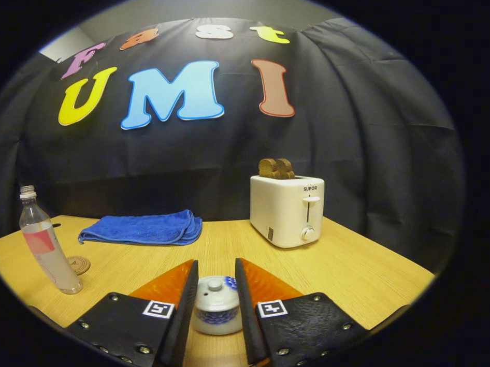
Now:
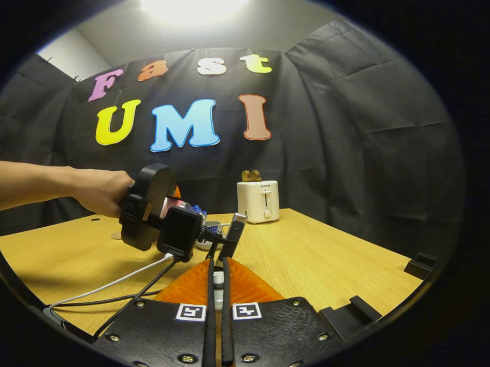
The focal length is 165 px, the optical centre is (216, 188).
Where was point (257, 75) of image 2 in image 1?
[272, 44]
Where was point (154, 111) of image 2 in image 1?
[132, 77]
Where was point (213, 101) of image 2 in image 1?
[215, 63]
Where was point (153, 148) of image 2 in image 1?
[124, 124]
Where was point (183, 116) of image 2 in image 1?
[171, 80]
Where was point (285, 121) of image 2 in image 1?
[310, 98]
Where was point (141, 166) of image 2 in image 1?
[107, 150]
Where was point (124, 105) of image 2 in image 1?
[96, 76]
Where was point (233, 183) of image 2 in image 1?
[244, 177]
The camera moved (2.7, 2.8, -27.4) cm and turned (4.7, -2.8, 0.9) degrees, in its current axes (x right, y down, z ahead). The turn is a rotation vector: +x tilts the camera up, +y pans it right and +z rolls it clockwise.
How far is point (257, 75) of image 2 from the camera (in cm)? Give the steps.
Match in image 1: (272, 44)
Lens distortion: too large to triangulate
Depth by eye ~ 80.3 cm
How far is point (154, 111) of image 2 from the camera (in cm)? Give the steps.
Match in image 1: (132, 77)
Lens distortion: too large to triangulate
Depth by eye ~ 77.4 cm
